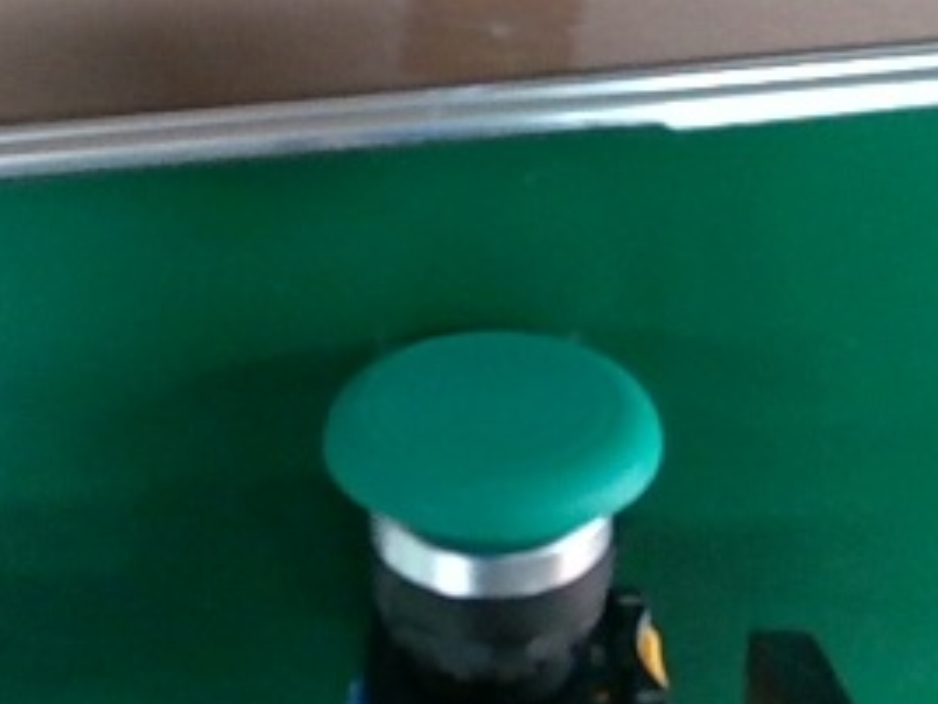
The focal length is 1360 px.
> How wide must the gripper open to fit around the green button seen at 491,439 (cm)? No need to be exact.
4 cm.
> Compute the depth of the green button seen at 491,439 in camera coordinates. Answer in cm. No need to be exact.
16 cm.
